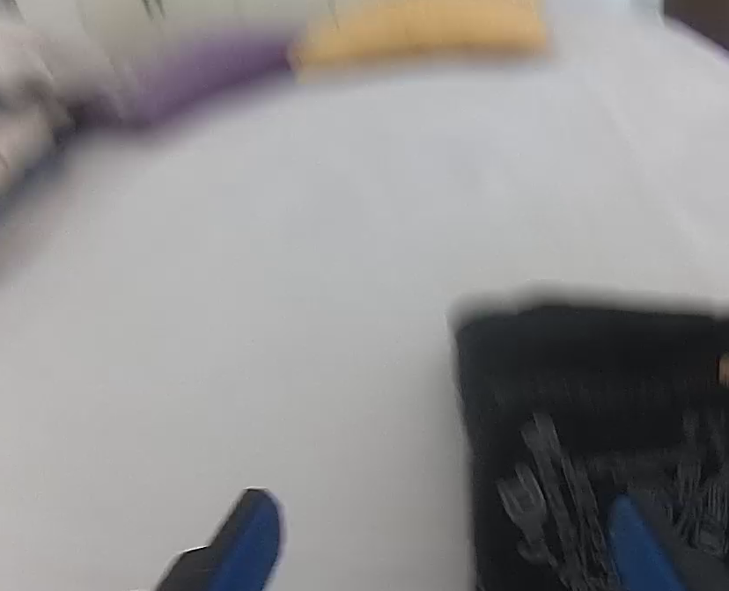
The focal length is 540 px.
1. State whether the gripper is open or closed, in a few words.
The gripper is open.
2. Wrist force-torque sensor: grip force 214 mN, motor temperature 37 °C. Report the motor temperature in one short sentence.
The motor temperature is 37 °C.
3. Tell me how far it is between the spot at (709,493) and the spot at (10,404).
46.9 cm
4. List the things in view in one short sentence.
In view are a black item printed with cutlery, blurry purple and yellow items, a blurry greyish item, a white surface and two blue-and-black gripper fingertips.
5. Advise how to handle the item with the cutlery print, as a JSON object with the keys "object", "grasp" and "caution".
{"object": "black item with a cutlery print", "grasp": "pinch it by an edge or corner", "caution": "it looks like fabric, so it may fold or sag when lifted"}
